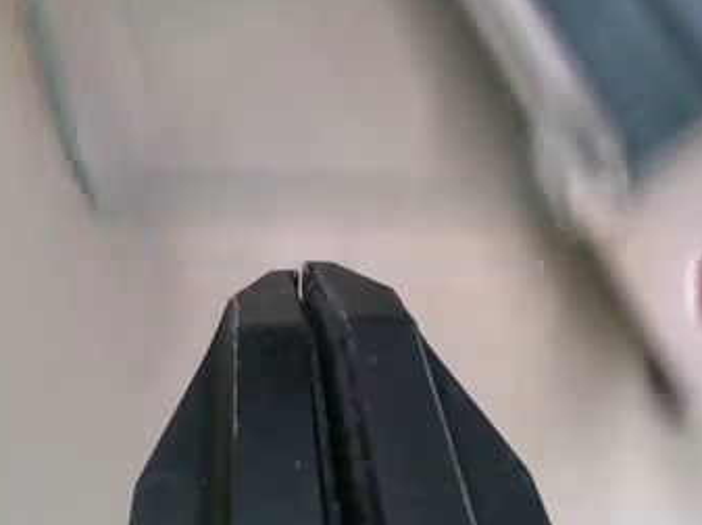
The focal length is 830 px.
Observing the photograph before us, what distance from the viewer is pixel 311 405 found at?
69 millimetres

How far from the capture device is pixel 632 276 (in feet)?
0.718

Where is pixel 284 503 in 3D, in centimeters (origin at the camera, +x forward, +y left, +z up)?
(6.1, 0.5, -1.8)

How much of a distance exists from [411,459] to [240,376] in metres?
0.016

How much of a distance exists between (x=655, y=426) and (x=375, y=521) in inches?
7.25

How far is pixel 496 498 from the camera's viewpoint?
64 mm

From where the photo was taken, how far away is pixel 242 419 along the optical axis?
0.215 ft

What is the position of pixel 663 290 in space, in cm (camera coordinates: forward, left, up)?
(21.4, -7.7, -0.7)

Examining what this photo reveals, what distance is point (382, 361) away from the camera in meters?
0.072

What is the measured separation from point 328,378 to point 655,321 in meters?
0.166

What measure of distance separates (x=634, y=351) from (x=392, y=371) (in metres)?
0.182

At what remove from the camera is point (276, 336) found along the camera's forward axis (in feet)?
0.246

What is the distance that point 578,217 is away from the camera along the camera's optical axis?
22.2 cm

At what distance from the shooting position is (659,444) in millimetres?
224

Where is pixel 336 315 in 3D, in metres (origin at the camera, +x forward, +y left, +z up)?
(0.078, 0.002, -0.005)

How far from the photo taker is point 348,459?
0.066 meters

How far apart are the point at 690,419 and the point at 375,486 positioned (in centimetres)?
19.1
